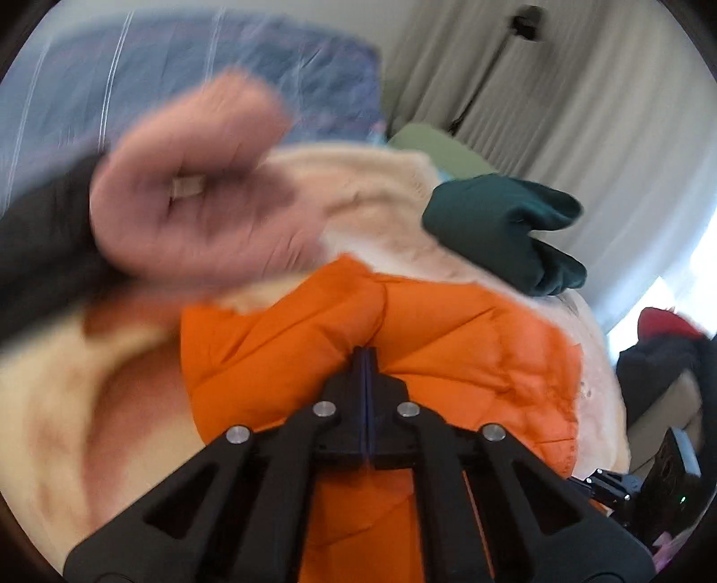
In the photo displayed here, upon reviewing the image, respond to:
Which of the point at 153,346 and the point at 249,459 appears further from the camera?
the point at 153,346

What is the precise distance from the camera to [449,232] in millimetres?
470

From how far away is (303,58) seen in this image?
0.687 m

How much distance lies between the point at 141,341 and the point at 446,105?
1341 millimetres

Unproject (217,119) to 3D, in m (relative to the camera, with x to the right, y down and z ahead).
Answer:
(-0.117, -0.134, 0.172)

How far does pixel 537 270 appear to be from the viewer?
1.116 feet

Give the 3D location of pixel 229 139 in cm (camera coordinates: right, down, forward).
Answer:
(-11.0, -12.2, 18.9)

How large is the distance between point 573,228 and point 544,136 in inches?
14.81

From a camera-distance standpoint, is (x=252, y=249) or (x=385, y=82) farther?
(x=385, y=82)

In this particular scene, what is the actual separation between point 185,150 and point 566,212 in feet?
1.760

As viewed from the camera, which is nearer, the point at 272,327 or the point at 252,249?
the point at 272,327

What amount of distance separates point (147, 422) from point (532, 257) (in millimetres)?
457

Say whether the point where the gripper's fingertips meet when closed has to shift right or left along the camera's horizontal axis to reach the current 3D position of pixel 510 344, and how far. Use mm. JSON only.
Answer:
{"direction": "right", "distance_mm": 86}

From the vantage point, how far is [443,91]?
98.4 cm

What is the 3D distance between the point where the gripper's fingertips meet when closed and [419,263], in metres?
0.227

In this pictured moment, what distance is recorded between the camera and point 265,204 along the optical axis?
9.34 inches

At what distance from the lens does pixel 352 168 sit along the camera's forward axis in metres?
0.548

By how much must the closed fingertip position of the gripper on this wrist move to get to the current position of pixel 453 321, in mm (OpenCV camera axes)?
(52, -14, 12)

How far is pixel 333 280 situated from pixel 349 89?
99.0cm

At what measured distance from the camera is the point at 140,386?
0.120 m

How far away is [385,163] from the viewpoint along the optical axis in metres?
0.600

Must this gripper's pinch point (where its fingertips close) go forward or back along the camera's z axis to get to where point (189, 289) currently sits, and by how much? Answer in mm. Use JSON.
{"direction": "forward", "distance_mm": 56}

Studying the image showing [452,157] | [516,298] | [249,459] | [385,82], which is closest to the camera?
[249,459]

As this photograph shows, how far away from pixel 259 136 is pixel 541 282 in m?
0.428

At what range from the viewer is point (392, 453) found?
2.64 inches

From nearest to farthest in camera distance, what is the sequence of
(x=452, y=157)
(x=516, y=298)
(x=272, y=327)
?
(x=272, y=327) < (x=516, y=298) < (x=452, y=157)

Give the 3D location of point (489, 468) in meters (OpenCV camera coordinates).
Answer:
(0.037, 0.053, 0.058)
